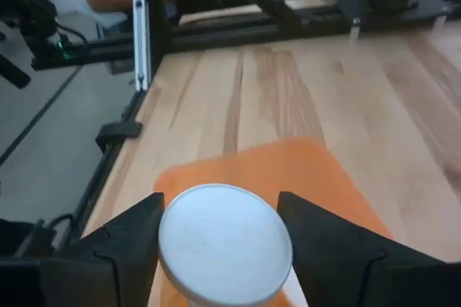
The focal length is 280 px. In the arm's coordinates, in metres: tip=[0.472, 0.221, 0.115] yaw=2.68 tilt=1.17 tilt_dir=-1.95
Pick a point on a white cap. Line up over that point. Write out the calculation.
White cap: pixel (225, 223)
Going straight down, the gripper lands at: (222, 201)
Offset right in the picture ≈ 0.001 m
Offset up in the picture ≈ -0.015 m
Picture right, in the arm's axes = (cos(yaw), sin(yaw)) = (cos(2.68), sin(2.68)) = (-0.895, 0.445)
Picture up, in the arm's axes = (-sin(yaw), cos(yaw)) = (-0.445, -0.895)
Move = offset right × picture right + offset up × picture up = 0.001 × (-0.895, 0.445) + (-0.015) × (-0.445, -0.895) = (0.006, 0.014) m
Goal = tip + move = (0.472, 0.221) + (0.006, 0.014) = (0.478, 0.235) m
Length of the move = √(0.006² + 0.014²) = 0.015 m
Lined up before moving (within 0.02 m)? 0.015 < 0.02, so yes
